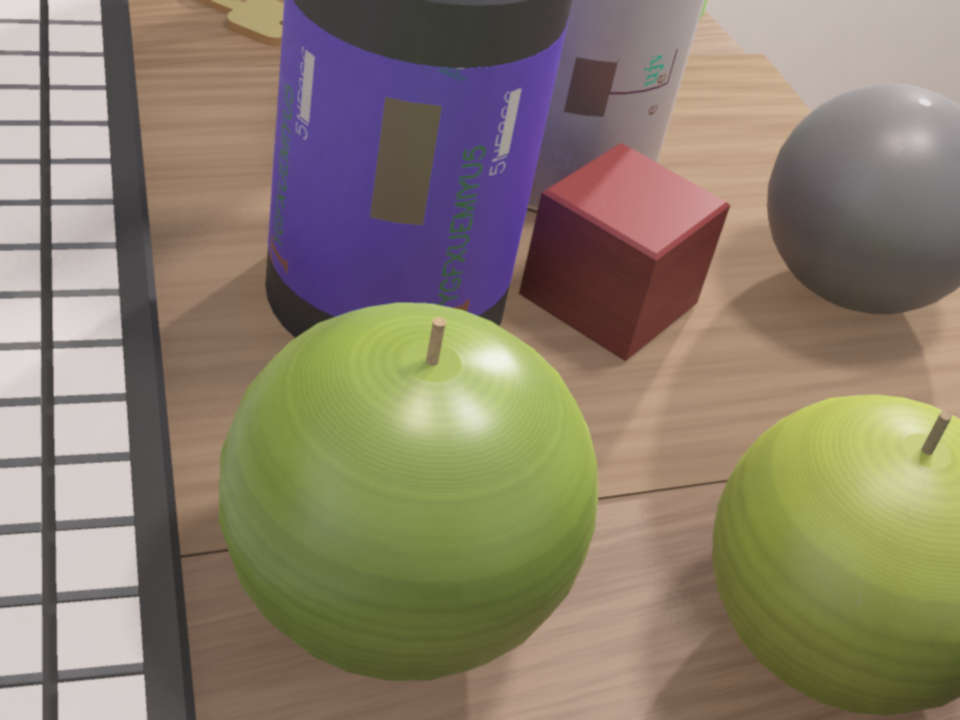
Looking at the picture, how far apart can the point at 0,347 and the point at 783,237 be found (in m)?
0.216

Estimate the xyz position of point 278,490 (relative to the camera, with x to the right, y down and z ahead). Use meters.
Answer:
(-0.038, 0.024, 0.259)

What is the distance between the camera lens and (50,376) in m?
0.331

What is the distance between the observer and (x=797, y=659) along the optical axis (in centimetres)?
28.5

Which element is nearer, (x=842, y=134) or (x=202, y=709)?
(x=202, y=709)

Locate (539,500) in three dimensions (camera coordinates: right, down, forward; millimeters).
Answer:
(11, 26, 261)

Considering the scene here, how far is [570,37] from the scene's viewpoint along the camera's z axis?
0.388 m

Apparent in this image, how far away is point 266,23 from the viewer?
1.597 feet

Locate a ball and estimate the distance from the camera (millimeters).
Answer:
(872, 199), 376 millimeters

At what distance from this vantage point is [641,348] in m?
0.390

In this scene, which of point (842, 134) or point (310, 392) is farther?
point (842, 134)

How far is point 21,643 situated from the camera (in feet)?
0.892

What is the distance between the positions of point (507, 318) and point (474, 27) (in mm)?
109

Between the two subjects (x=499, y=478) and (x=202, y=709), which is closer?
(x=499, y=478)

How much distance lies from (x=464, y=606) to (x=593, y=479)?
4.0 cm

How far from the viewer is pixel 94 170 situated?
1.271 ft

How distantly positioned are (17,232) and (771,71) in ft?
0.954

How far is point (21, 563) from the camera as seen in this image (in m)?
0.286
